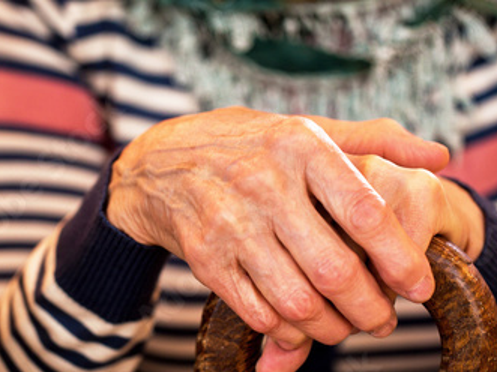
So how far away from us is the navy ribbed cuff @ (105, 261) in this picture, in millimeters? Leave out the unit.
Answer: 481
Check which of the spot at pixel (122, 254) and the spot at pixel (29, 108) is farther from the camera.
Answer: spot at pixel (29, 108)
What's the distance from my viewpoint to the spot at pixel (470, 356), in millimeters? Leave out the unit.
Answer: 411
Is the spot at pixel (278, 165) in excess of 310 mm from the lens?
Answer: Yes
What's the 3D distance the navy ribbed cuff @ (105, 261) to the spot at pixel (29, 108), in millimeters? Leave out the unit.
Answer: 181
